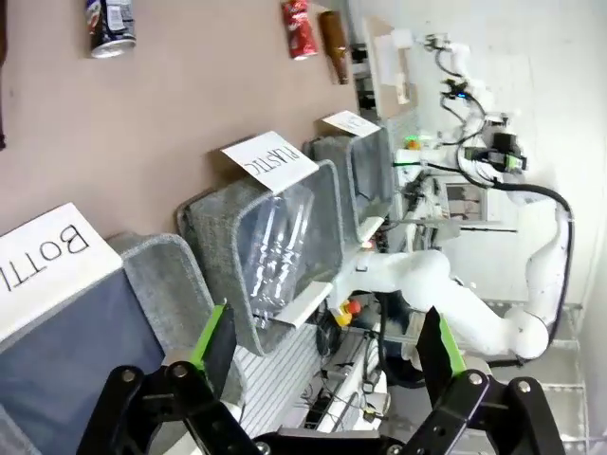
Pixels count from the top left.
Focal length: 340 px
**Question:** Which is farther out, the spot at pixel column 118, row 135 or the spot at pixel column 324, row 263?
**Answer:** the spot at pixel column 324, row 263

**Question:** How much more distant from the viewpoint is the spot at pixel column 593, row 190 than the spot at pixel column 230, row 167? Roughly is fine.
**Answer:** around 205 cm

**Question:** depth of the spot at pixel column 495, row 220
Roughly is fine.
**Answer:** around 328 cm

